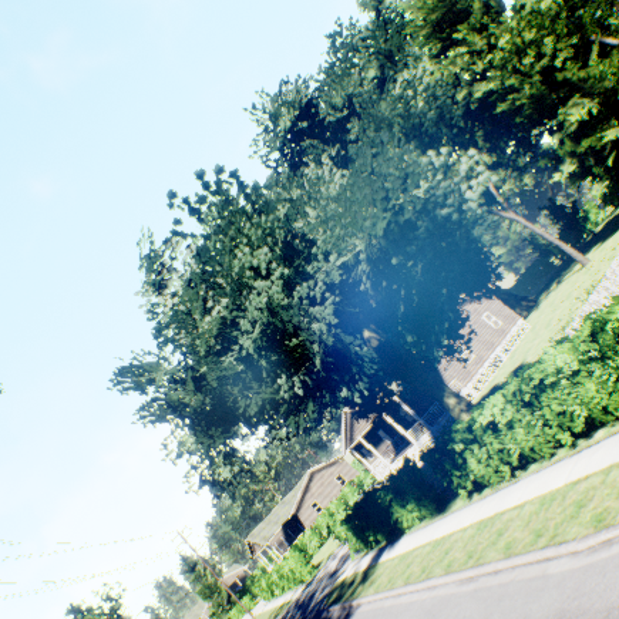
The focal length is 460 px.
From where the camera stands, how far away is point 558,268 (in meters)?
65.0

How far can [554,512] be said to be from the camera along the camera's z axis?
30.3 feet

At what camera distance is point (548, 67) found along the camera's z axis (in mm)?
36472

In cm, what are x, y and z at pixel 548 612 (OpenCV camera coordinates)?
(383, 487, 700)

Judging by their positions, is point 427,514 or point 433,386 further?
point 427,514

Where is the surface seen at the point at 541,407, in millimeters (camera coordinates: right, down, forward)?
(6191, 2671, 12191)

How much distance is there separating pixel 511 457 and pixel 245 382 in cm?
810

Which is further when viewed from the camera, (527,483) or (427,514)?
(427,514)

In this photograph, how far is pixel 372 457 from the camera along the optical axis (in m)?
49.9

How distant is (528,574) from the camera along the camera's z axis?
8412 millimetres

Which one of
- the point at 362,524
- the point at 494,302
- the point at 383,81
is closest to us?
the point at 362,524

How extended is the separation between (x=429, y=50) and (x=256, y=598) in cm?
7491

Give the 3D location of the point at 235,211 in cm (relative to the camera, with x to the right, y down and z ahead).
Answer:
(-219, -281, 1358)

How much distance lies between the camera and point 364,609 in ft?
50.3

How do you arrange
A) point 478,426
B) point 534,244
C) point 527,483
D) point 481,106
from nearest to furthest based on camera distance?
point 527,483 < point 478,426 < point 481,106 < point 534,244

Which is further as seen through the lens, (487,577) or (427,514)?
(427,514)

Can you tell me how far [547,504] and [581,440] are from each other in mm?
2410

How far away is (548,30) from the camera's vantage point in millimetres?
35381

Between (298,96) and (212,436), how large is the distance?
145 ft

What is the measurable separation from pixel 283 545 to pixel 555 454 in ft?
208

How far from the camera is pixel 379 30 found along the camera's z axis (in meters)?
48.0

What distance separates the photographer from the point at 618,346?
30.7ft

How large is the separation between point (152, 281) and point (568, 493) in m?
12.6
